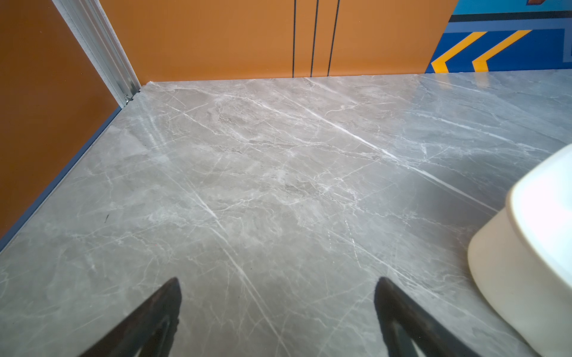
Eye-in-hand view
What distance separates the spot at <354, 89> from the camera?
35.5 cm.

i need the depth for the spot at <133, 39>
36.9 cm.

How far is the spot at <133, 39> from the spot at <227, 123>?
26.1 cm.

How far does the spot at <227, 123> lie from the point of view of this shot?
30.0 cm.

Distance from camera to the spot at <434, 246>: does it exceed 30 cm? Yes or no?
No.

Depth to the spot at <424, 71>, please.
42.0 cm.

